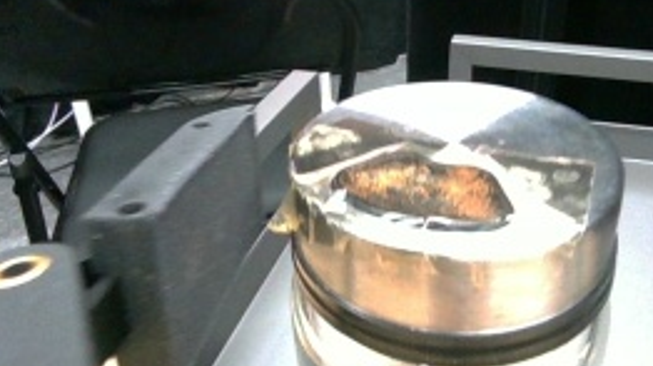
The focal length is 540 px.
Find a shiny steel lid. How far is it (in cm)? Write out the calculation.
Location: (447, 215)
Edge pixels: (294, 188), (613, 229)
Apparent span = √((613 − 294)² + (229 − 188)²) = 322 px
True span ≈ 4.0 cm
Depth = focal length × true span / apparent span = 540 × 4.0 / 322 = 6.7 cm
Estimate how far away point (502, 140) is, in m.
0.079
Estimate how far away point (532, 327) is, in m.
0.065
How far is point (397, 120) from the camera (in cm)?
8.5
